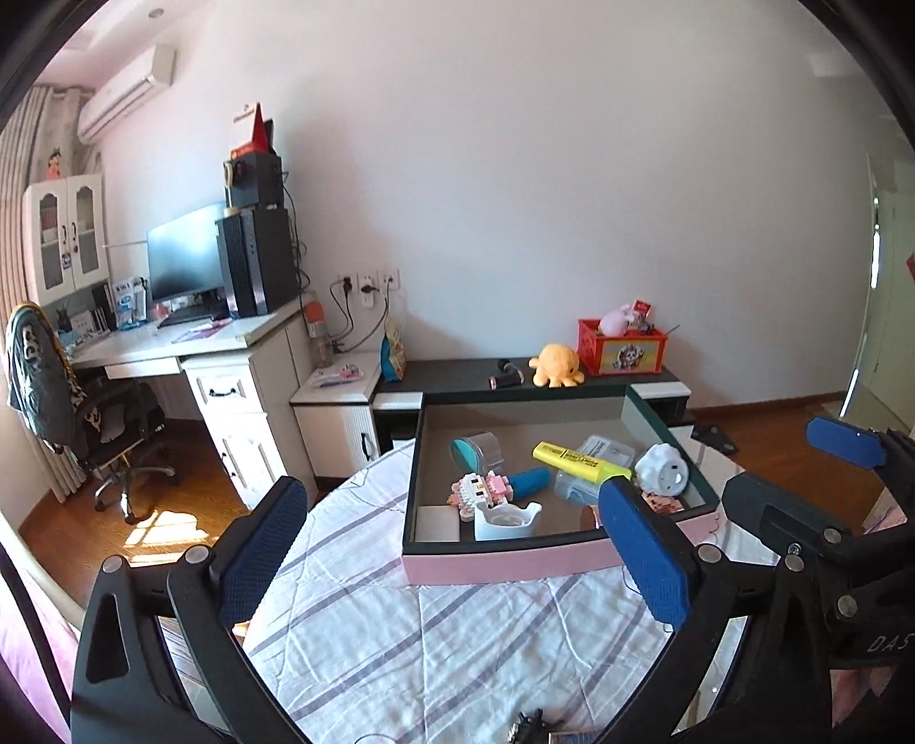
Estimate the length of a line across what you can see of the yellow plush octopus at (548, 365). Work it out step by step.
Real size ≈ 18.3 cm
Edge pixels: (529, 366), (579, 364)
Apparent size = √((579 - 529)² + (366 - 364)²) = 50 px
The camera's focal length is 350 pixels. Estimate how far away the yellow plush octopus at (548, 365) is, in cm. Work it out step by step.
Distance from the camera = focal length × real size / apparent size = 350 × 18.3 / 50 = 128.1 cm
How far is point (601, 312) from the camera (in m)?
1.397
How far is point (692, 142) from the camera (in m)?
1.035
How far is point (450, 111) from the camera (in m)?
1.069
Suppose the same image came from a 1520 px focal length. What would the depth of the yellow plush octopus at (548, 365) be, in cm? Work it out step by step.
Distance from the camera = focal length × real size / apparent size = 1520 × 18.3 / 50 = 556.3 cm
